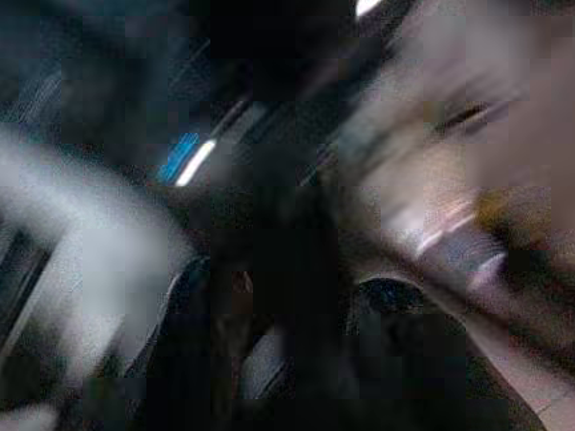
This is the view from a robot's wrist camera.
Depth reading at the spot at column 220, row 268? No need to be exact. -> 9 centimeters
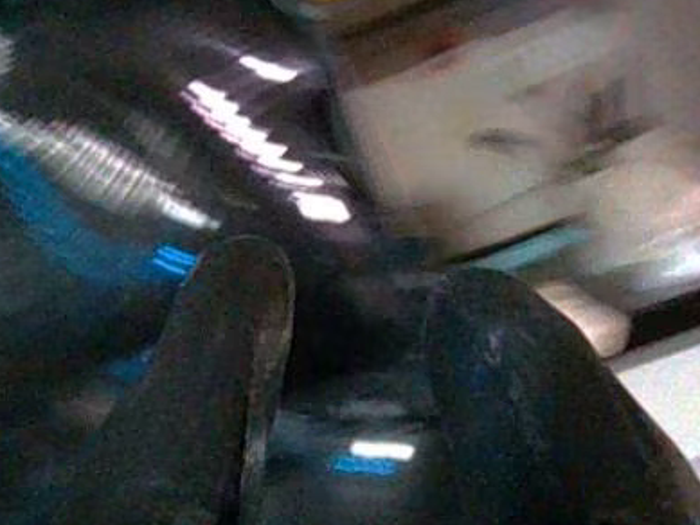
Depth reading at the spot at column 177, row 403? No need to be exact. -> 6 centimeters
